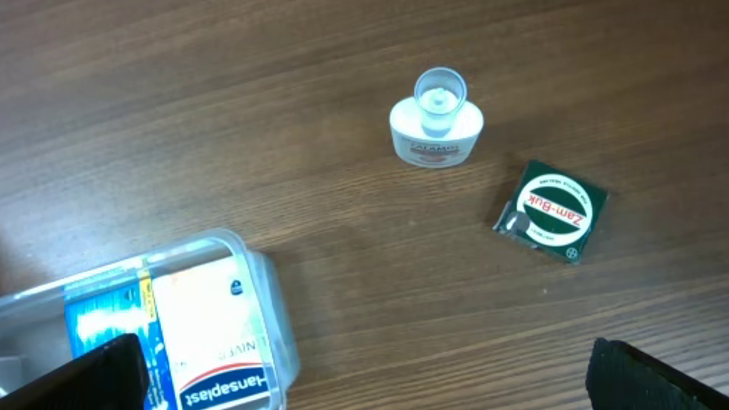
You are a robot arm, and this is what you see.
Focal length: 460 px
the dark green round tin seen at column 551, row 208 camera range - 13.9 in
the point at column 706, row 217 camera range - 14.4 in
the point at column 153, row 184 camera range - 16.7 in
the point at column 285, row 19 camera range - 17.1 in
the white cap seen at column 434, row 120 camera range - 11.2 in
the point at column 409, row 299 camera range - 15.1 in
